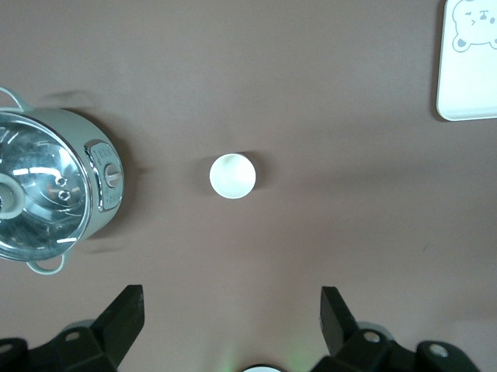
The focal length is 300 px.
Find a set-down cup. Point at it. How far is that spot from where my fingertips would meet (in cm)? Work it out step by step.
Where the fingertips would meet: pixel (232, 302), depth ≈ 16.4 cm
Set-down cup: pixel (232, 176), depth ≈ 50.7 cm
Forward = object depth − fingertip depth = 50.7 − 16.4 = 34.3 cm
Right of the fingertips ≈ -2.1 cm
Down from the fingertips ≈ -8.4 cm
Total distance = √(forward² + right² + down²) = √(34.3² + (-2.1)² + (-8.4)²) = 35.4 cm
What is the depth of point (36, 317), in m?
0.680
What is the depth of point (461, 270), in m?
0.625
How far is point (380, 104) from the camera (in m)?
0.546
